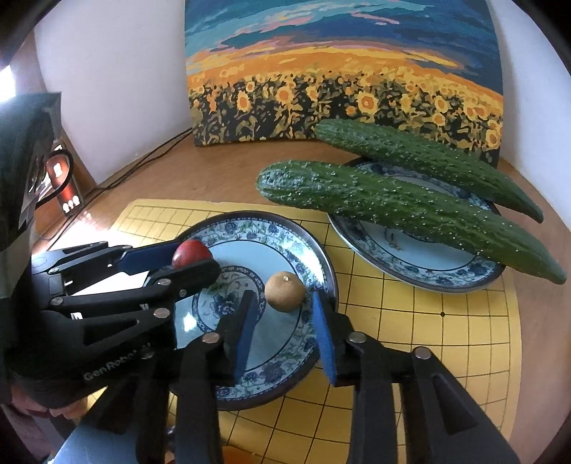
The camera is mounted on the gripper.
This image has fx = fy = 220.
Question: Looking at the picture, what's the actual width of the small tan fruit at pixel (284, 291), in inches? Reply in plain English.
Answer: The estimated width of the small tan fruit at pixel (284, 291) is 1.0 inches.

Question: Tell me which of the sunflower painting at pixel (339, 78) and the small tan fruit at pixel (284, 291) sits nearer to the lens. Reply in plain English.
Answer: For the sunflower painting at pixel (339, 78) versus the small tan fruit at pixel (284, 291), closer to the camera is the small tan fruit.

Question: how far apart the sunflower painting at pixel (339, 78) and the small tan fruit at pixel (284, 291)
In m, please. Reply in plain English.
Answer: The Euclidean distance from the sunflower painting at pixel (339, 78) to the small tan fruit at pixel (284, 291) measures 0.263 meters.

